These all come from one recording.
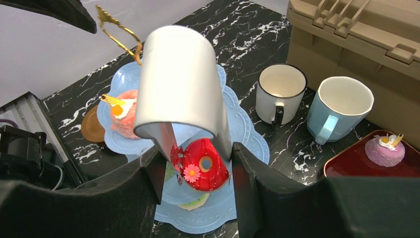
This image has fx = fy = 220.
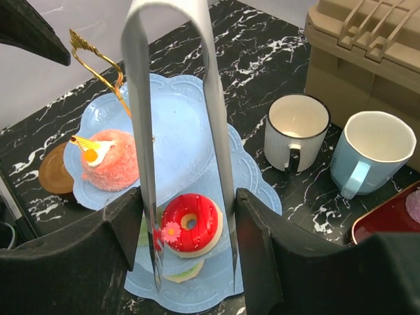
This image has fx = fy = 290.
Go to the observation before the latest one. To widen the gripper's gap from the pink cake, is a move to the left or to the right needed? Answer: left
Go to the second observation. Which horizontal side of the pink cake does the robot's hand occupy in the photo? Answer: right
